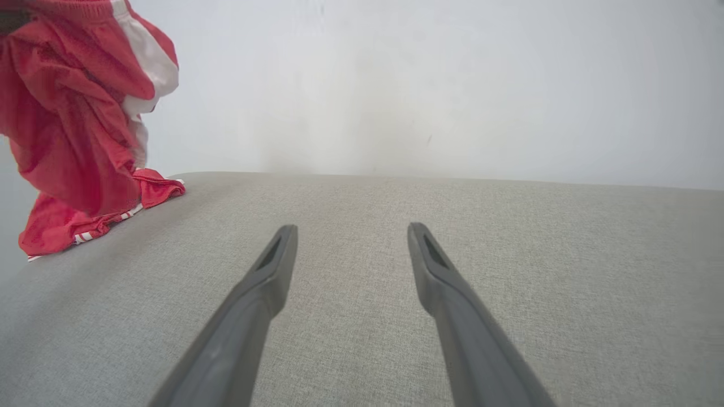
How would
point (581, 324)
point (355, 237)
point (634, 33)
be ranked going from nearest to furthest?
point (581, 324) → point (355, 237) → point (634, 33)

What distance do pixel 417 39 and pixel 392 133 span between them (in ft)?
0.559

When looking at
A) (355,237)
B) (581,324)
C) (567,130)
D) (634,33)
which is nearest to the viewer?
(581,324)

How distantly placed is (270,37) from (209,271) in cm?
48.9

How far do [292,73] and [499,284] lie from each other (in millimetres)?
562

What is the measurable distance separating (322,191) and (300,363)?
10.38 inches

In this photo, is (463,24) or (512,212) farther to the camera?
(463,24)

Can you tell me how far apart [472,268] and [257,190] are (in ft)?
1.164

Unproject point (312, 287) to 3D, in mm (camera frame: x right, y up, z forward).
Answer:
(-48, -60, 264)

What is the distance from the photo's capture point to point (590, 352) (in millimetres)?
186

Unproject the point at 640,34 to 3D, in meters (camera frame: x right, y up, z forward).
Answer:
(0.396, 0.272, 0.367)

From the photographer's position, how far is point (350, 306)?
9.55 inches

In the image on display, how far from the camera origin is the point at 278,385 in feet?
0.665

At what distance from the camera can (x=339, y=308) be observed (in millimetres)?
242

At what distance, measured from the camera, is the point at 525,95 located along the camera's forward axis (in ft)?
1.507

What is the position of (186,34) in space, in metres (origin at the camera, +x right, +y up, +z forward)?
(-0.395, 0.425, 0.598)

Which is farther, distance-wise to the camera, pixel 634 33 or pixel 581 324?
pixel 634 33

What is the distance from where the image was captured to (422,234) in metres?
0.103

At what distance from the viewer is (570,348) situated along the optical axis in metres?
0.190

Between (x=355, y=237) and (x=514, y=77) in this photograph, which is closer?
(x=355, y=237)

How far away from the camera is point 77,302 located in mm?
303

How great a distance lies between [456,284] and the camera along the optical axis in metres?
0.081

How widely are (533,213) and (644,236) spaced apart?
4.00 inches
